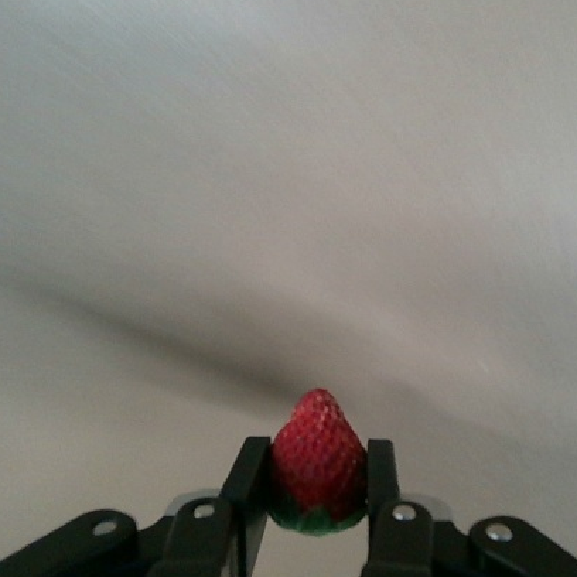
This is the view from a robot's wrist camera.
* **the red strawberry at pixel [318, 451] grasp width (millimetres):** 27
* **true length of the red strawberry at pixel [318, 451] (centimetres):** 4.0
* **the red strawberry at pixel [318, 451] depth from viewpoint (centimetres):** 14.7
